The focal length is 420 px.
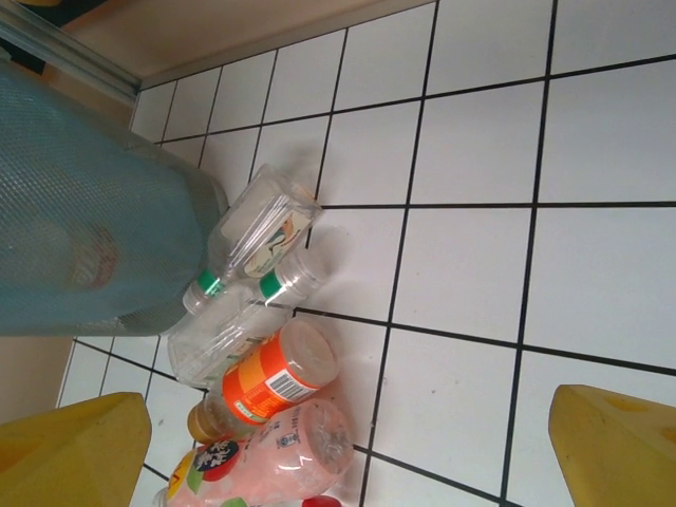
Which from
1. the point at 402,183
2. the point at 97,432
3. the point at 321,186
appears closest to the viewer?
the point at 97,432

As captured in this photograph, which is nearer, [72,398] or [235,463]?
[235,463]

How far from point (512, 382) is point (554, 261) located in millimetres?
87

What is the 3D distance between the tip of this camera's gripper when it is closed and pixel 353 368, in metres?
0.262

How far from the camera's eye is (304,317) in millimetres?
352

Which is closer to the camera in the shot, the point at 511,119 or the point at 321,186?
the point at 511,119

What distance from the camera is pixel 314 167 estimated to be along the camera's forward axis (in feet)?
1.383

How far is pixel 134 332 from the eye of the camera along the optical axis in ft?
1.465

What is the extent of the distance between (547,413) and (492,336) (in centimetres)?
5.8

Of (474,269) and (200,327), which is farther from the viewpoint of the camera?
(200,327)

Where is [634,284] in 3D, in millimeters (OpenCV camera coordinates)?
(182, 16, 254)

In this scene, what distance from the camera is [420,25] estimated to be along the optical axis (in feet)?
1.267

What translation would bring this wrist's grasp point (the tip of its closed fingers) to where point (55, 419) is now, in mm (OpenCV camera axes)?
(-54, -5, -17)

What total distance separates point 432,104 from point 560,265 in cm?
17.5

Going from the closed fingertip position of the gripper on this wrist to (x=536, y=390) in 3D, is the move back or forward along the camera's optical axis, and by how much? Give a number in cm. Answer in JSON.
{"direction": "forward", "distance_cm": 17.7}

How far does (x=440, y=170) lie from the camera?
0.343 m

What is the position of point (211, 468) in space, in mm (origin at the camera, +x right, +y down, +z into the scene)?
(-100, 167, 329)

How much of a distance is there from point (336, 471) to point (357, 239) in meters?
0.187

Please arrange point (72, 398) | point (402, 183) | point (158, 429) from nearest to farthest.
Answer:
point (402, 183) < point (158, 429) < point (72, 398)

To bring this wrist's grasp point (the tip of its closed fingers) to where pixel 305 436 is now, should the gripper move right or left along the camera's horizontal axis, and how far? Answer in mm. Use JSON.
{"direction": "left", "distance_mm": 24}

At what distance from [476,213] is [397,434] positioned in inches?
7.01

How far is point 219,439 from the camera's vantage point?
14.25 inches

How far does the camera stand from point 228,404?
34.0 cm

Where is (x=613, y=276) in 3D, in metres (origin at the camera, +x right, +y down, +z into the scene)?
(0.174, 0.012, 0.261)

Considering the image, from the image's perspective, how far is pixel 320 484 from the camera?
0.289 m

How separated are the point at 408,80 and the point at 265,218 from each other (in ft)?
0.593

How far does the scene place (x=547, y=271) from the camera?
0.282 meters
